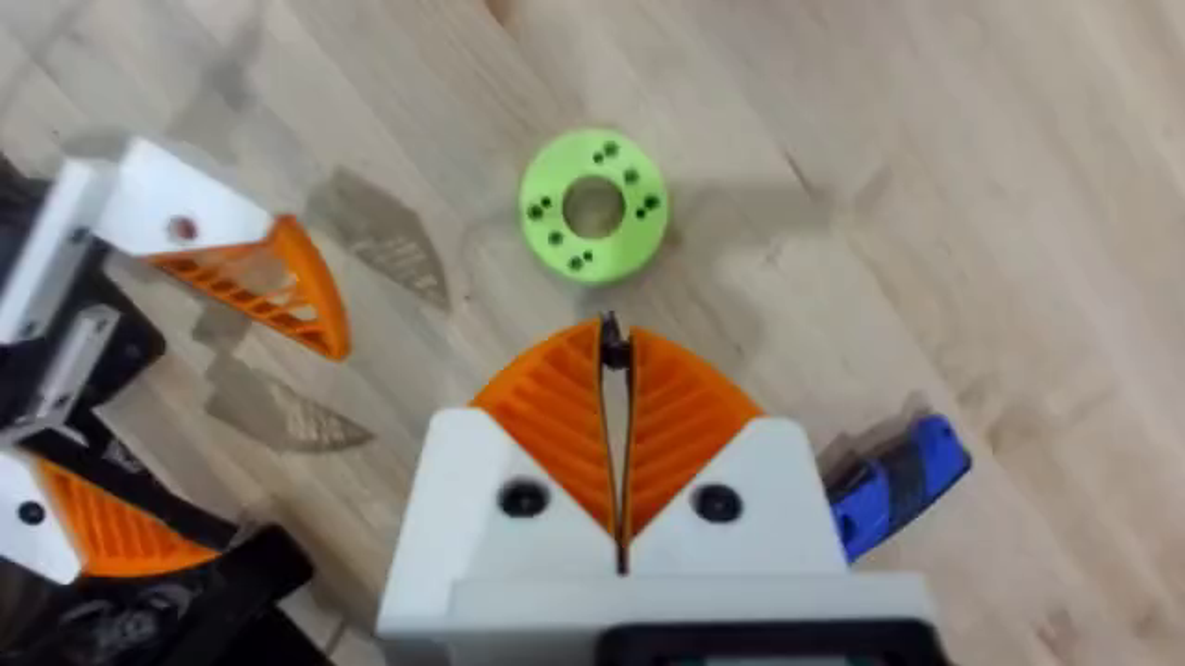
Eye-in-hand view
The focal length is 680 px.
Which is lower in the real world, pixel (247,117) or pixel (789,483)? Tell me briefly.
Pixel (247,117) is lower.
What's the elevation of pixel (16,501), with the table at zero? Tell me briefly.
Its height is 18.1cm.
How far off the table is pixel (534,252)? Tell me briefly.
It's 0.0cm up.
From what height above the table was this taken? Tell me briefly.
The camera is at 42.7cm.
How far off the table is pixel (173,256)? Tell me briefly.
It's 17.4cm up.
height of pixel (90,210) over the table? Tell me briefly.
It's 18.6cm up.
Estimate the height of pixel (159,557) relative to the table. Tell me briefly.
Its height is 16.7cm.
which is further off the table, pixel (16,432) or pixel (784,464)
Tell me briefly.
Pixel (784,464) is higher.
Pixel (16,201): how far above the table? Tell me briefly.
It's 18.7cm up.
